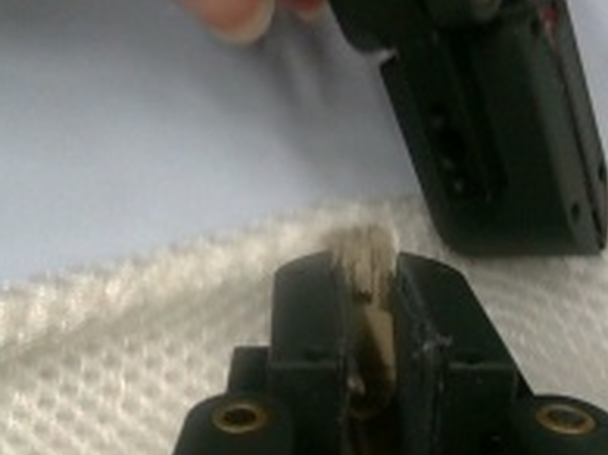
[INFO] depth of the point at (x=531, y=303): 0.12 meters
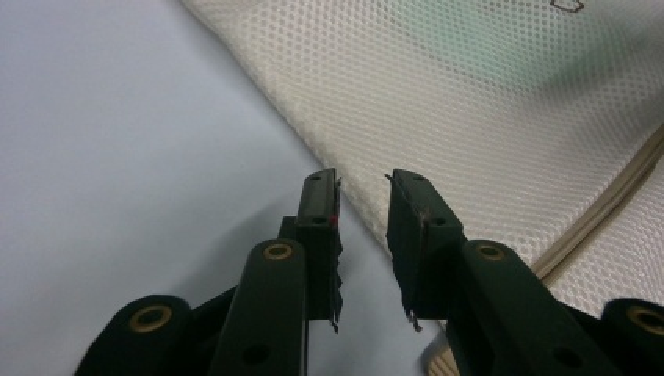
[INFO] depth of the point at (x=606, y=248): 0.15 meters
